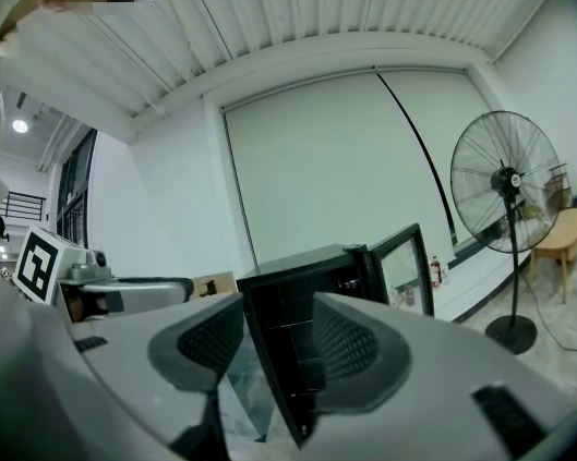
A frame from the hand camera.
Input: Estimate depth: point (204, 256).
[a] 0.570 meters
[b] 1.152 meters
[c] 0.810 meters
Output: [b]
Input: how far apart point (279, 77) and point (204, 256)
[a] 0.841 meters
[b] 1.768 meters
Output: [b]
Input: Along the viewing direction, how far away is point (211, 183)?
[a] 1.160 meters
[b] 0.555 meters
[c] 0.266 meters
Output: [a]
